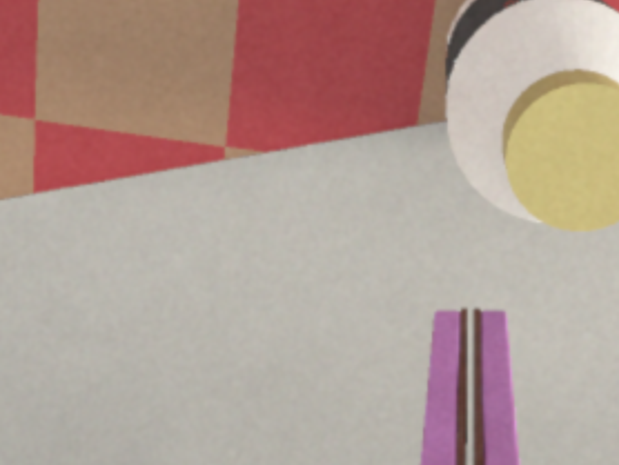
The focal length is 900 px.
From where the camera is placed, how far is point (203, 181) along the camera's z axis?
11.57 inches

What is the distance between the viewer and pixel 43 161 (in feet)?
0.984

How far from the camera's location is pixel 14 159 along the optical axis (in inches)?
11.85

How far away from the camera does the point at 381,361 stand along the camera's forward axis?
31.0 cm

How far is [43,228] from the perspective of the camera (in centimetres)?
30.7

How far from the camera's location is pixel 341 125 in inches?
11.10

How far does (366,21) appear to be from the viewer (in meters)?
0.269

